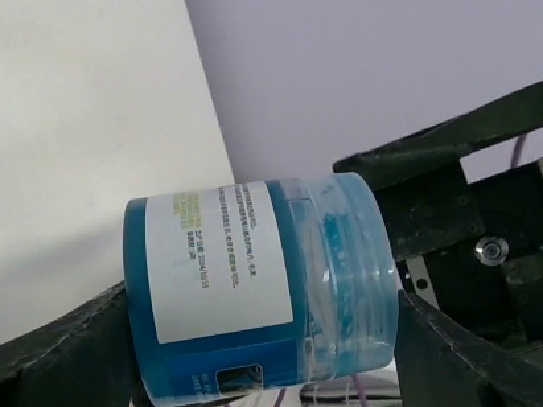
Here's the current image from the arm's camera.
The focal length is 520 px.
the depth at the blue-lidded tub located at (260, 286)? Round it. It's 0.13 metres away.
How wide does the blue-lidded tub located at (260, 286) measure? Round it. That'd be about 0.07 metres.
